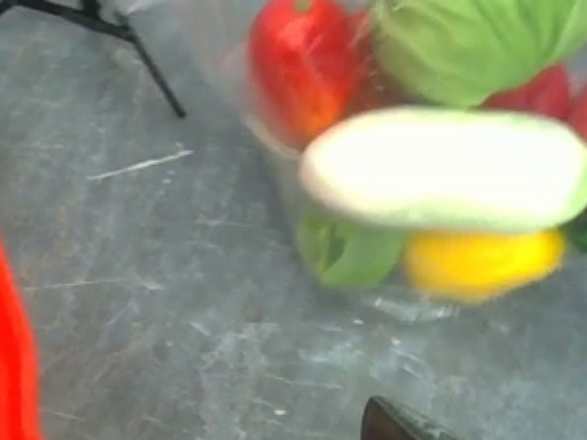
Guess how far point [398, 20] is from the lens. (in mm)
Approx. 374 millimetres.

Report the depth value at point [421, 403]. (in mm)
Approx. 481 millimetres.

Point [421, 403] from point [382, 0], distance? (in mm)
Approx. 222 millimetres.

